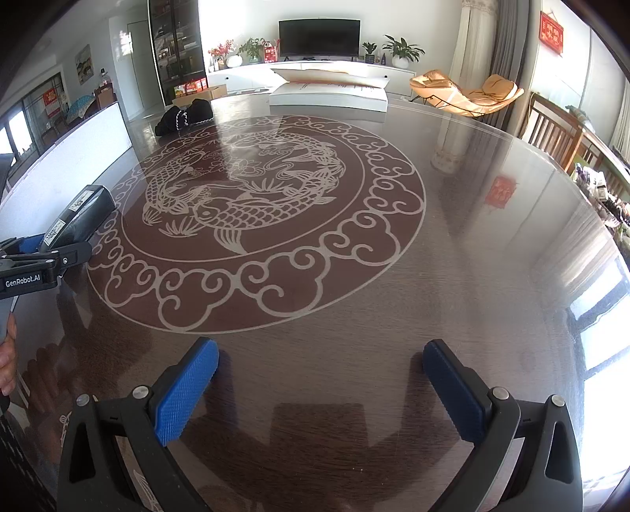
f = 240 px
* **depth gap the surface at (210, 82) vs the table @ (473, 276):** 197.1 cm
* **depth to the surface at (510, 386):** 9.6 cm
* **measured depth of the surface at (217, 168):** 21.8 cm
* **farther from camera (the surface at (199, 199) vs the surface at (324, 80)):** the surface at (324, 80)
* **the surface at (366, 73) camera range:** 192.3 cm
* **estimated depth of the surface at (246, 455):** 8.3 cm
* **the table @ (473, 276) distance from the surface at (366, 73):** 278.7 cm
